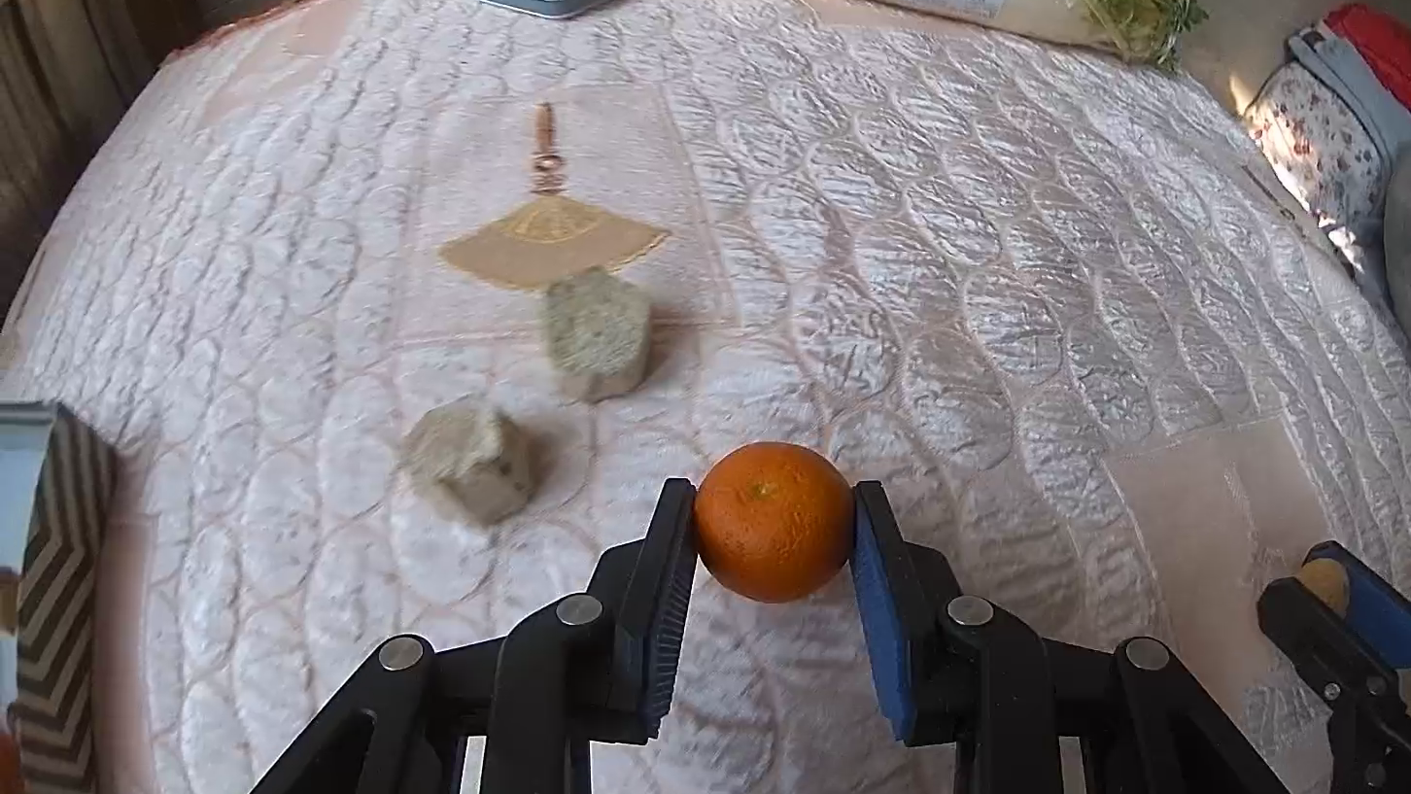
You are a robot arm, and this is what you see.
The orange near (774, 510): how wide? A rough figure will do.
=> 3 centimeters
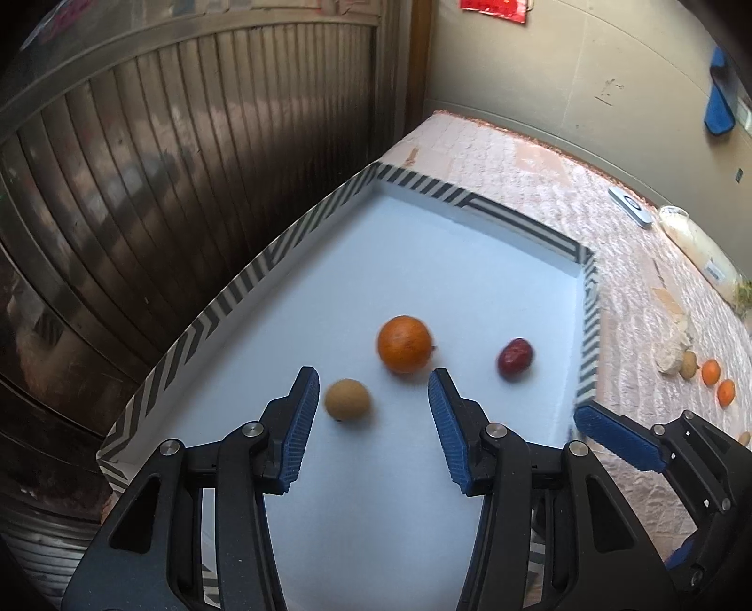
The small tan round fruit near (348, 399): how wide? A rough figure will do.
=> 2 centimeters
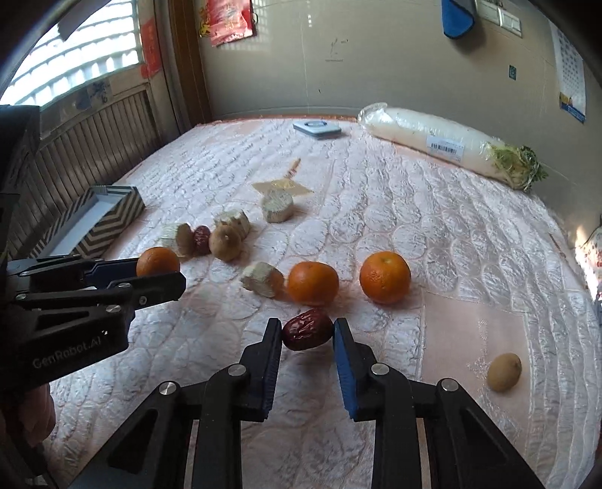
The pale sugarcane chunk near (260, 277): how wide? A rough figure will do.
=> 3 centimeters
